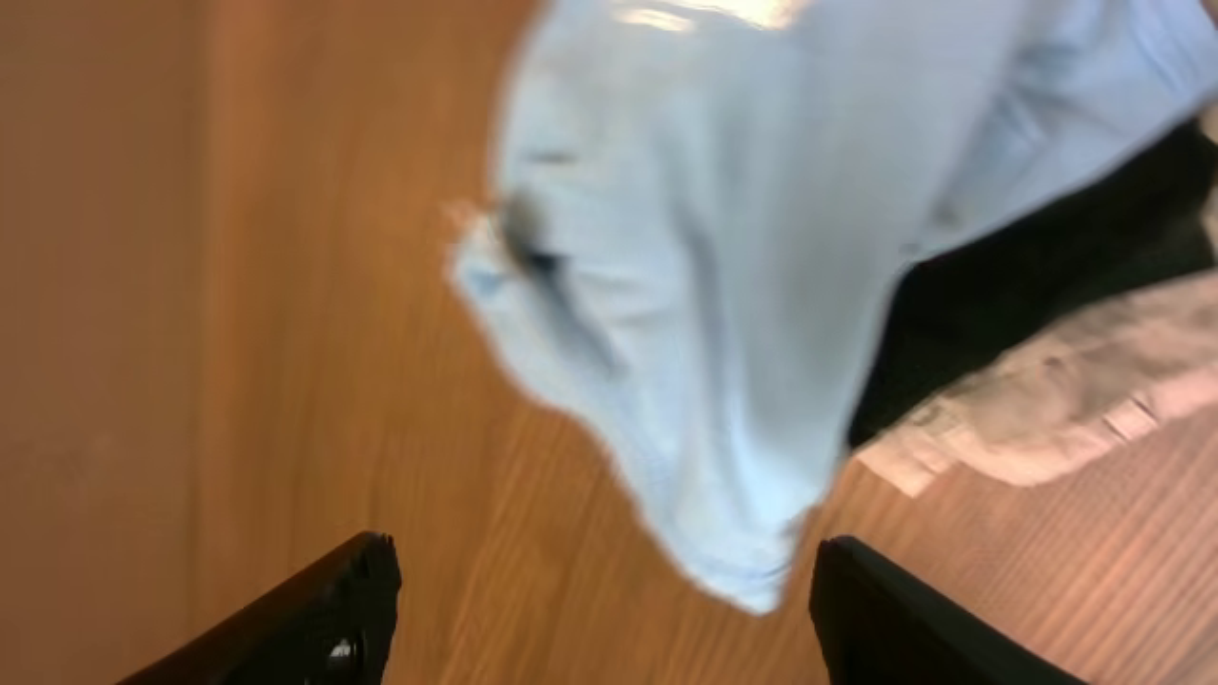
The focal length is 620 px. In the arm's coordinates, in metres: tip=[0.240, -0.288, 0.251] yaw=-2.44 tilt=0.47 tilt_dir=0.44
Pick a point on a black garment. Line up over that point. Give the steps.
Black garment: pixel (1114, 240)
Going straight down, the gripper lands at: (826, 271)
Offset right in the image ~ 0.114 m
Offset up in the image ~ 0.024 m
Image right, in the arm's axes = (cos(yaw), sin(yaw)) = (cos(-2.44), sin(-2.44)) = (-0.764, -0.645)
Image up, in the arm's axes = (-sin(yaw), cos(yaw)) = (0.645, -0.764)
Move = offset right * image right + offset up * image up = 0.114 * (-0.764, -0.645) + 0.024 * (0.645, -0.764) = (-0.072, -0.092) m
Target = tip + move = (0.240, -0.288) + (-0.072, -0.092) = (0.168, -0.380) m
Distance to move = sqrt((-0.072)**2 + (-0.092)**2) = 0.117 m
Already lined up (within 0.02 m)? 0.117 >= 0.02, so no
